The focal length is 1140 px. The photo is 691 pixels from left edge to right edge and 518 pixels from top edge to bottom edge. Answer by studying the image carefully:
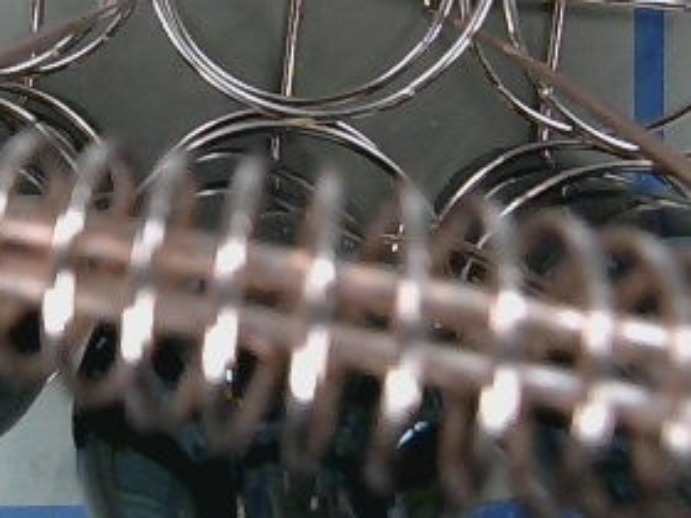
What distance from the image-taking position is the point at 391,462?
0.172 meters

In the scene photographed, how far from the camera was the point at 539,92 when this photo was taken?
1.285 ft

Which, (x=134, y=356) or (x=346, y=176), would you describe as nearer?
(x=134, y=356)

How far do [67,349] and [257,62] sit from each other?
228mm

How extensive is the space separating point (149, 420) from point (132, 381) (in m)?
0.012

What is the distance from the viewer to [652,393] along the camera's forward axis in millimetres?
158

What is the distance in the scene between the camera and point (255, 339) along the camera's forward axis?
161mm

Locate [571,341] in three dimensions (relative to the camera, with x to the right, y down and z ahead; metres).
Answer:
(0.030, 0.011, 0.158)

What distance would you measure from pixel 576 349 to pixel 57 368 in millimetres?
74

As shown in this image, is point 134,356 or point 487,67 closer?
point 134,356

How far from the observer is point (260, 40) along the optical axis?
0.382m

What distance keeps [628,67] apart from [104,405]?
25.9 centimetres

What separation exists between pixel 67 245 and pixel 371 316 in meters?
0.043

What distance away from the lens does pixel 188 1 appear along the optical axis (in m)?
0.377

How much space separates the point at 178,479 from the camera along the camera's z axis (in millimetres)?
174

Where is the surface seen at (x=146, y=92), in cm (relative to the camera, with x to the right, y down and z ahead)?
(-6.7, -5.7, 38.1)

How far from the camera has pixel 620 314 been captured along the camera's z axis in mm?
162

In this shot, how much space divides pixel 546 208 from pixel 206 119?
116 millimetres

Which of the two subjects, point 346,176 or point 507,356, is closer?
point 507,356

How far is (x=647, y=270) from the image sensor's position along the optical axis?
18.3 cm

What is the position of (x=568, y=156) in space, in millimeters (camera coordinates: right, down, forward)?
(73, -34, 386)
